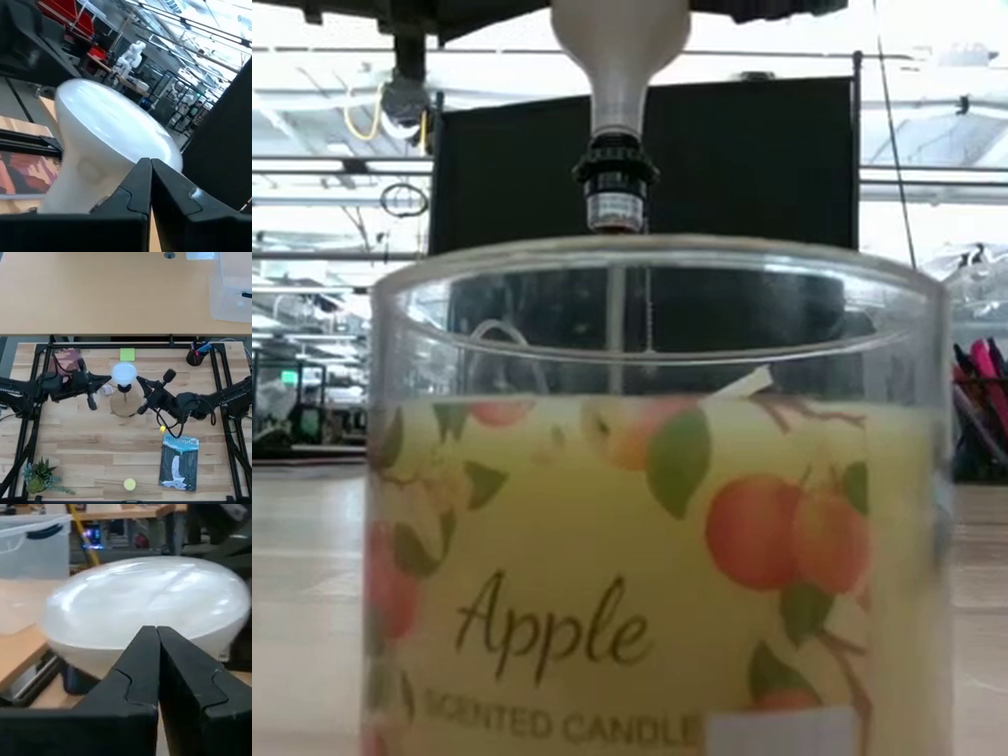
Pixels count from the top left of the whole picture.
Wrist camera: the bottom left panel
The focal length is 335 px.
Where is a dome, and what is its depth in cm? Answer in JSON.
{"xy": [148, 607], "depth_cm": 14.1}
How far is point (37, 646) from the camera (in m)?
0.75
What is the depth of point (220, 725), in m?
0.05
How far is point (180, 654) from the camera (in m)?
0.08
